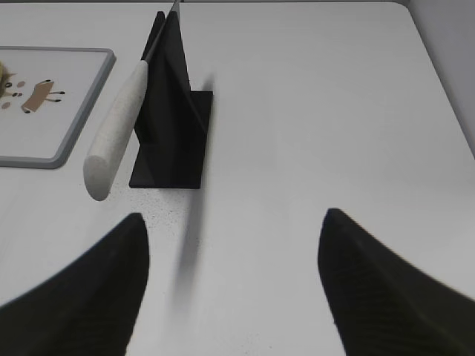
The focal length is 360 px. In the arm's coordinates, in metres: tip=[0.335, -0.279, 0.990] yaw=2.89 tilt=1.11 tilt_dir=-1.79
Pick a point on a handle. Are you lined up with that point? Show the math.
Handle: at (116, 124)
Going straight down, the gripper lands: below the picture
Error right in the picture ≈ -0.084 m
Error up in the picture ≈ 0.125 m
Picture right, in the arm's axes = (cos(yaw), sin(yaw)) = (cos(2.89), sin(2.89)) = (-0.969, 0.249)
Picture up, in the arm's axes = (-sin(yaw), cos(yaw)) = (-0.249, -0.969)
Move = error right × picture right + error up × picture up = -0.084 × (-0.969, 0.249) + 0.125 × (-0.249, -0.969) = (0.050, -0.142) m
Goal = tip + move = (0.335, -0.279) + (0.050, -0.142) = (0.385, -0.421) m
Distance to move = √(0.050² + (-0.142)²) = 0.151 m
Lined up (within 0.02 m)? 0.151 ≥ 0.02, so no
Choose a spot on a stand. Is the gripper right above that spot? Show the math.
Stand: at (173, 130)
Going straight down, the gripper lands: below the picture
Error right in the picture ≈ -0.074 m
Error up in the picture ≈ 0.219 m
Picture right, in the arm's axes = (cos(yaw), sin(yaw)) = (cos(2.89), sin(2.89)) = (-0.969, 0.249)
Picture up, in the arm's axes = (-sin(yaw), cos(yaw)) = (-0.249, -0.969)
Move = error right × picture right + error up × picture up = -0.074 × (-0.969, 0.249) + 0.219 × (-0.249, -0.969) = (0.017, -0.231) m
Goal = tip + move = (0.335, -0.279) + (0.017, -0.231) = (0.352, -0.510) m
Distance to move = √(0.017² + (-0.231)²) = 0.232 m
Lined up (within 0.02 m)? 0.232 ≥ 0.02, so no
